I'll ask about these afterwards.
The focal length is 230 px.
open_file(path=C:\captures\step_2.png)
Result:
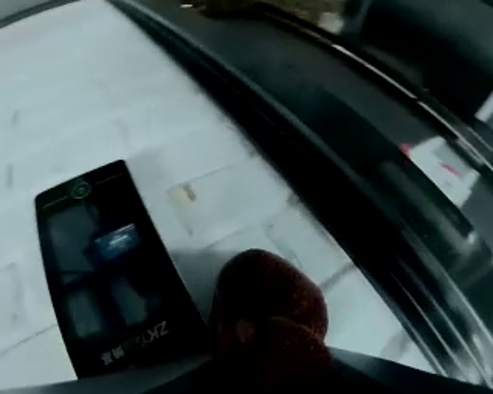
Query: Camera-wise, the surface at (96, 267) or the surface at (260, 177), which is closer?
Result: surface at (96, 267)
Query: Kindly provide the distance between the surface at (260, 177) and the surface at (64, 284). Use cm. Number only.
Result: 16
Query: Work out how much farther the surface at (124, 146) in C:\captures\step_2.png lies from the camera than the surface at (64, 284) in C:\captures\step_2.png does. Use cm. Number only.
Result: 11
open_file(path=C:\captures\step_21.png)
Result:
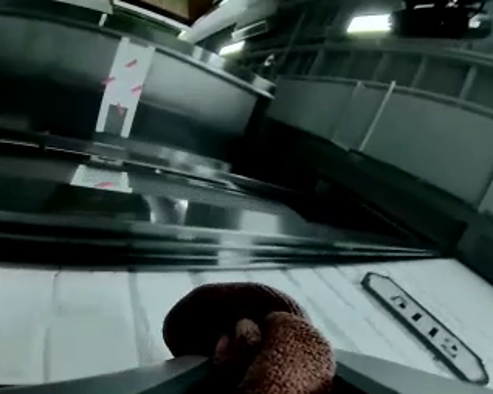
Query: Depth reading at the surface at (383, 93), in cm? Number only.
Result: 177
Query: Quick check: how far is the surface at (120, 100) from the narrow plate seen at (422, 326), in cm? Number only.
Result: 206
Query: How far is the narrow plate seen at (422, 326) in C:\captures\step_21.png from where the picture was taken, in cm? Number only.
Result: 27
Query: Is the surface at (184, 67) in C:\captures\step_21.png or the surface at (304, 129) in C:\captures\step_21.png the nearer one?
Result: surface at (184, 67) in C:\captures\step_21.png
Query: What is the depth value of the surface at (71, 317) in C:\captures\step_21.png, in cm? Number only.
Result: 14
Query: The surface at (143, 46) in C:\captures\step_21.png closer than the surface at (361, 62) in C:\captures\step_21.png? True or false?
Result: true
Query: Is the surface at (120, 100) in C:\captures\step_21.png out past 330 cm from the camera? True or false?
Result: false
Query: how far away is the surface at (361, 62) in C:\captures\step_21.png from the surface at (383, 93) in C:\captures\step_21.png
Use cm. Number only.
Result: 71
